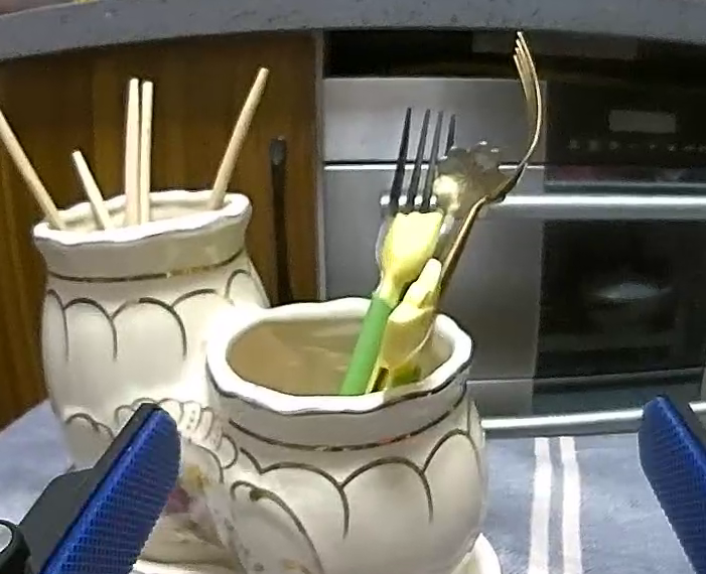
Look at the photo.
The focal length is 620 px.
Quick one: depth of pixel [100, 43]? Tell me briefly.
It's 49.2 centimetres away.
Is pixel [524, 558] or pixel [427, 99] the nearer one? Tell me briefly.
Pretty sure it's pixel [524, 558].
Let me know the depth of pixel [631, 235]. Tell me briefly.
Close to 54.2 centimetres.
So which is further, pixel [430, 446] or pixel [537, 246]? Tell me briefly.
I think pixel [537, 246].
